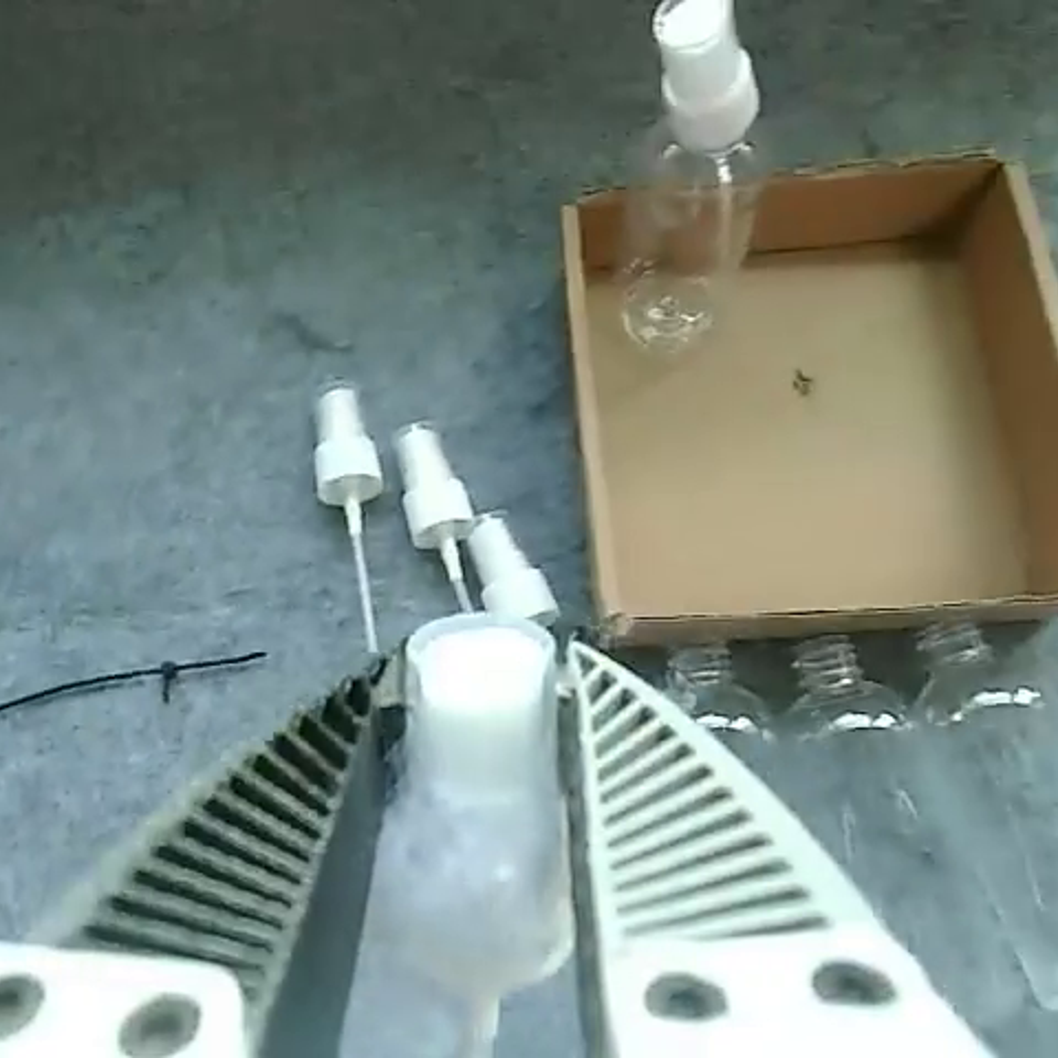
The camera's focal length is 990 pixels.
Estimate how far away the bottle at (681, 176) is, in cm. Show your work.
True size ~ 3.6 cm
Opposite edges: (639, 170), (759, 187)
Apparent size = sqrt((759 - 639)**2 + (187 - 170)**2) = 121 px
Depth = focal length * true size / apparent size = 990 * 3.6 / 121 = 29.5 cm
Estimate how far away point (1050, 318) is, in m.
0.31
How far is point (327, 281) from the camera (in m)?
0.39
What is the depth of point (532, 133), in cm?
40.1
